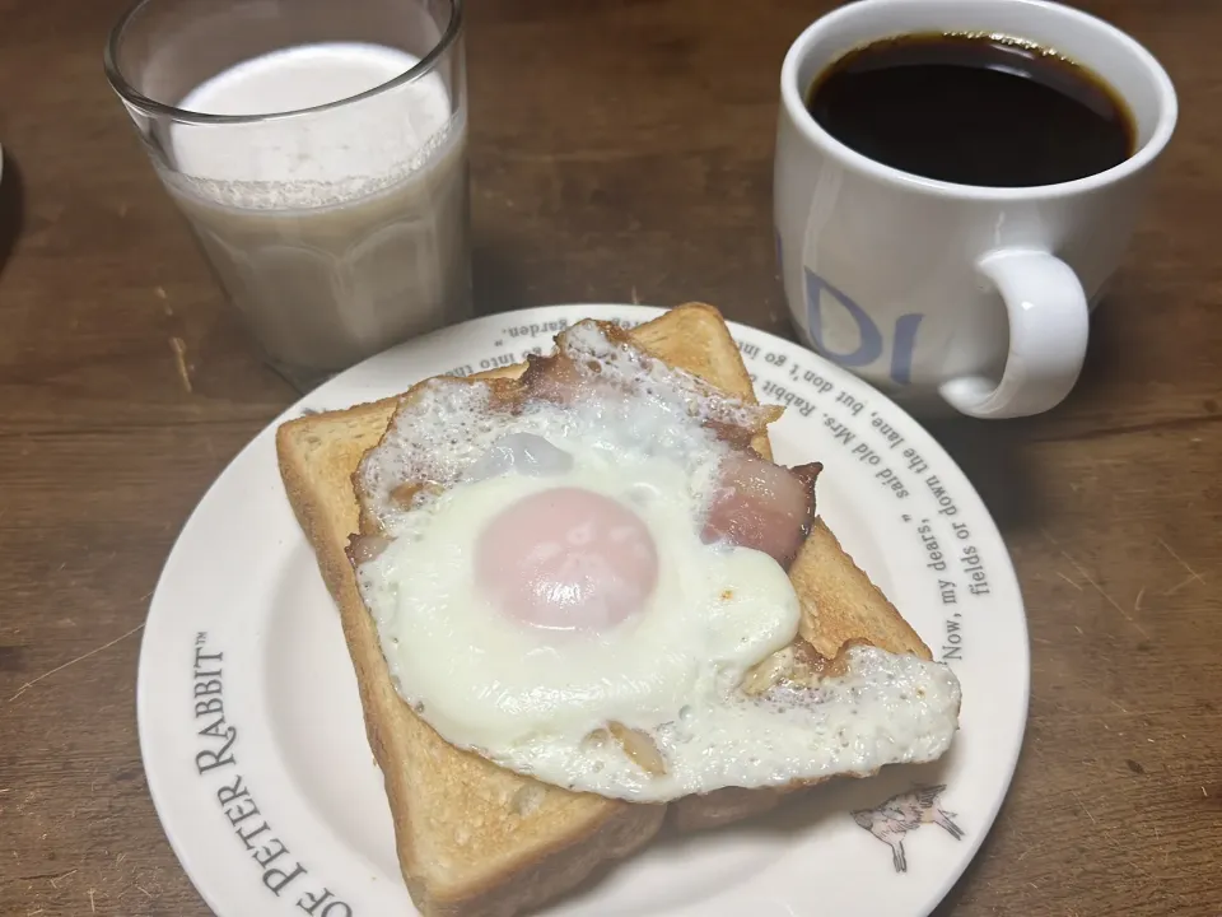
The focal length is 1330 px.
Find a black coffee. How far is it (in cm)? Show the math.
Pixel: (974, 111)
Edges: (811, 91), (1134, 131)
Size in pixels = √((1134 − 811)² + (131 − 91)²) = 325 px
Real size ≈ 8.3 cm
Depth = focal length × real size ÷ size in pixels = 1330 × 8.3 ÷ 325 = 34.0 cm
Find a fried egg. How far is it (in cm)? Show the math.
Pixel: (606, 599)
Edges: (372, 451), (932, 757)
Size in pixels = √((932 − 372)² + (757 − 451)²) = 638 px
Real size ≈ 14.0 cm
Depth = focal length × real size ÷ size in pixels = 1330 × 14.0 ÷ 638 = 29.2 cm
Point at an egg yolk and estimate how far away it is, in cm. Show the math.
Pixel: (567, 561)
Edges: (475, 555), (657, 564)
Size in pixels = √((657 − 475)² + (564 − 555)²) = 182 px
Real size ≈ 4.1 cm
Depth = focal length × real size ÷ size in pixels = 1330 × 4.1 ÷ 182 = 30.0 cm
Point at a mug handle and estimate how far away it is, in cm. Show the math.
Pixel: (1030, 336)
Edges: (1006, 417), (1053, 255)
Size in pixels = √((1053 − 1006)² + (417 − 255)²) = 169 px
Real size ≈ 3.9 cm
Depth = focal length × real size ÷ size in pixels = 1330 × 3.9 ÷ 169 = 30.7 cm
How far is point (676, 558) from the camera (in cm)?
30.2
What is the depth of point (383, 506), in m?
0.312
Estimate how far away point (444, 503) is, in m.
0.312
